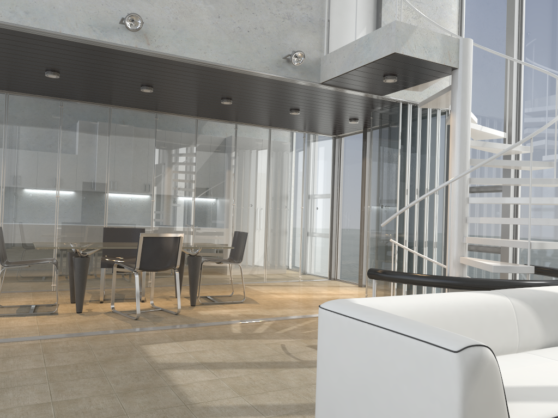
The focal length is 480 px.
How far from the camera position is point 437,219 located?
21.4 ft

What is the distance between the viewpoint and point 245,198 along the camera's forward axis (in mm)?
8135

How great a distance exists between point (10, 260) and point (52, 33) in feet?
11.7

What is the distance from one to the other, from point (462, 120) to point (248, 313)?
315cm

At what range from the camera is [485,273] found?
20.3ft

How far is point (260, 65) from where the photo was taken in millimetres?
5211

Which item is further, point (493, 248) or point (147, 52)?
point (493, 248)

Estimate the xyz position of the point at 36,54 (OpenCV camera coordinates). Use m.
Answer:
(-2.45, -1.56, 4.88)

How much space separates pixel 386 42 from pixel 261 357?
122 inches

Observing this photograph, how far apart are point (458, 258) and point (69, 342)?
3714 millimetres

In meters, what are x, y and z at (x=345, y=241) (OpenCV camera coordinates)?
(1.21, 0.60, 8.83)

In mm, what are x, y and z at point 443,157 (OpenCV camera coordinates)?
(2261, -714, 6628)

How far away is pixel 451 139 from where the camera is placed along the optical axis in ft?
16.2

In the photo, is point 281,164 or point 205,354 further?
point 281,164

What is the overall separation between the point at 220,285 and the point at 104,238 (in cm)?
211

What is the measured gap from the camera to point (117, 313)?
5.38 meters

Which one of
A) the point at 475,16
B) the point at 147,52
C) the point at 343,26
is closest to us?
the point at 147,52

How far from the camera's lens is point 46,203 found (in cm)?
668

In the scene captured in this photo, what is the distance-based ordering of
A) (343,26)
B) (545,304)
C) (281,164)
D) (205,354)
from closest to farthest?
(545,304), (205,354), (343,26), (281,164)

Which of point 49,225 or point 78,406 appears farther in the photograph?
point 49,225

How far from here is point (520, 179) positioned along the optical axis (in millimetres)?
4762

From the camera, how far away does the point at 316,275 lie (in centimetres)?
883

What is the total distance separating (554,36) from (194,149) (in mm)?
5120
